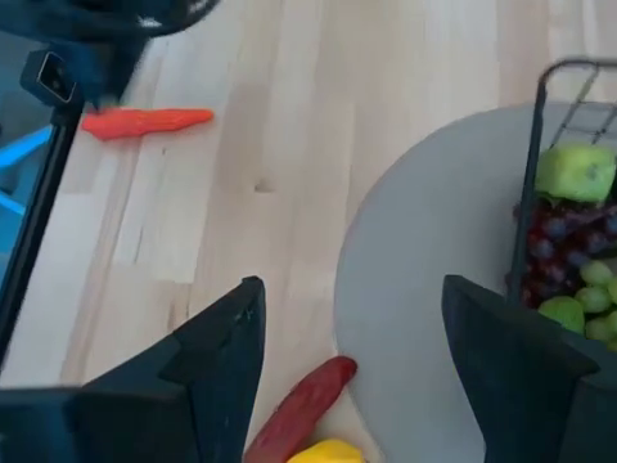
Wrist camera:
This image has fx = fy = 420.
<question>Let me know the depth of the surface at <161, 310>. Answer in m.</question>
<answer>0.402 meters</answer>
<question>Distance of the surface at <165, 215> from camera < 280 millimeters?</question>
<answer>no</answer>
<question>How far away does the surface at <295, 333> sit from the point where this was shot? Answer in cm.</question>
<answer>36.9 centimeters</answer>
